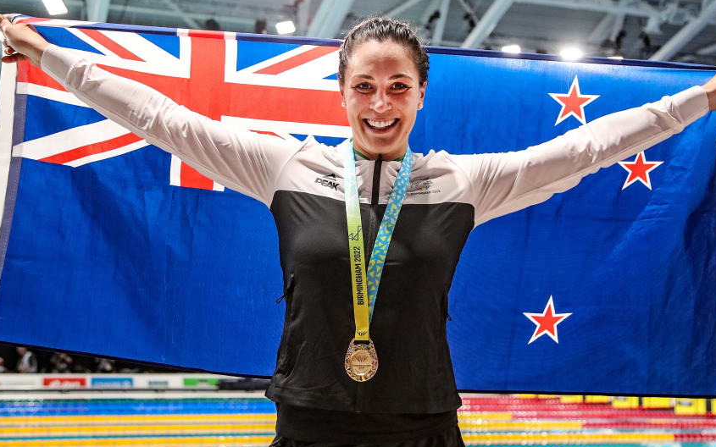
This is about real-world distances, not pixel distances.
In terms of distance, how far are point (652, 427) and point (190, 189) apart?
315 inches

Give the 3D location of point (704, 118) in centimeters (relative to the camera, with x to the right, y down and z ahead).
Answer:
(152, -46, 325)

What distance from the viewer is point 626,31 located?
1600cm

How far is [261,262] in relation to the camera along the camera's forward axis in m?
3.26

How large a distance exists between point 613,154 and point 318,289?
2.72ft

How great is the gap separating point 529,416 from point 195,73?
25.9 feet

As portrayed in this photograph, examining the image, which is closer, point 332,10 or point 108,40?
point 108,40

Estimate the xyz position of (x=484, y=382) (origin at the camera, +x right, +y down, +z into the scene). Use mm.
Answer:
(551, 693, 3287)

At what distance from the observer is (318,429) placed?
1.59m

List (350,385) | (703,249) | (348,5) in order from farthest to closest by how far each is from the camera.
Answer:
(348,5)
(703,249)
(350,385)

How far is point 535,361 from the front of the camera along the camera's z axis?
330cm

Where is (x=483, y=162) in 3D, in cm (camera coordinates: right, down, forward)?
(31, -15, 188)

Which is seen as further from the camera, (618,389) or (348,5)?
(348,5)

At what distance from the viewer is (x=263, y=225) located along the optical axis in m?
3.28

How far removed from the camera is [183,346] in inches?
128

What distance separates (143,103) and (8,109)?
1755 mm

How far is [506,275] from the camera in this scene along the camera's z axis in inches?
131

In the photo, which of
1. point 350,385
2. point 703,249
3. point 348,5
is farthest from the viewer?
point 348,5

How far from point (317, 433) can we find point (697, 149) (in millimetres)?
2385

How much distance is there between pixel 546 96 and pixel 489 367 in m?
1.24

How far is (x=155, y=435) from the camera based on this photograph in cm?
783

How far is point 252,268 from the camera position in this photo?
3.26 m

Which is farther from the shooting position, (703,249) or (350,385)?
(703,249)
